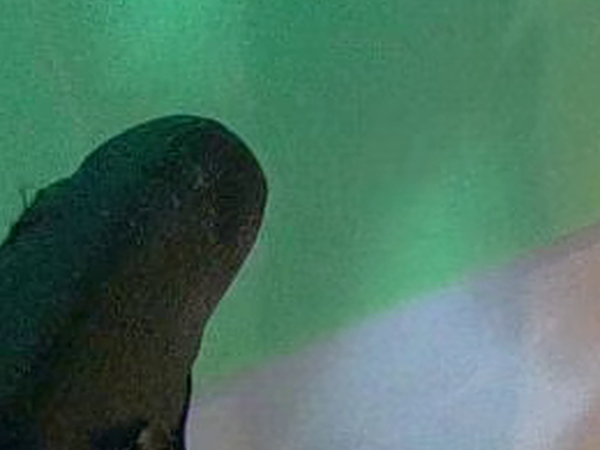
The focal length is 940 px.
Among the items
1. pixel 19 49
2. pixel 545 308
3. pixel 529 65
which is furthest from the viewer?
pixel 545 308

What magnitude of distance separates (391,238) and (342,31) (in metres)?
0.100

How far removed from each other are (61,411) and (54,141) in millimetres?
212

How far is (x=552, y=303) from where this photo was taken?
0.436m

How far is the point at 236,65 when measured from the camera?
27.7 centimetres

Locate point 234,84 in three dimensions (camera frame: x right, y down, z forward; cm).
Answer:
(-1.9, -4.2, 28.1)

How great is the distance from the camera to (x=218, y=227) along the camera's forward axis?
0.308 feet

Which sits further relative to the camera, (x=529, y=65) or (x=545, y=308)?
(x=545, y=308)

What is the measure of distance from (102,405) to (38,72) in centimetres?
19.8

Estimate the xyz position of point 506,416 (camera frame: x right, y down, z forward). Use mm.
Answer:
(107, 98, 490)

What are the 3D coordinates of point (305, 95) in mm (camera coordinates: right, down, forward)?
(2, -40, 294)

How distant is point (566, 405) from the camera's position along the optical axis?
512 millimetres

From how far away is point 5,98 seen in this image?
0.257m

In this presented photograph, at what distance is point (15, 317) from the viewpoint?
7.0cm

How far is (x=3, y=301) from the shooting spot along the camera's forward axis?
2.84 inches

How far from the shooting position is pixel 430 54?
30.1 cm

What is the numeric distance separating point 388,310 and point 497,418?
0.448ft

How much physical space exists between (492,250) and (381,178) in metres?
0.080

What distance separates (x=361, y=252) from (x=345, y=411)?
99 millimetres

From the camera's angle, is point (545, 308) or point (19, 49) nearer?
point (19, 49)

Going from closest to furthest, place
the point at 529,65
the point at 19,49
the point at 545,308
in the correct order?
the point at 19,49
the point at 529,65
the point at 545,308

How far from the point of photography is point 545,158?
0.360m
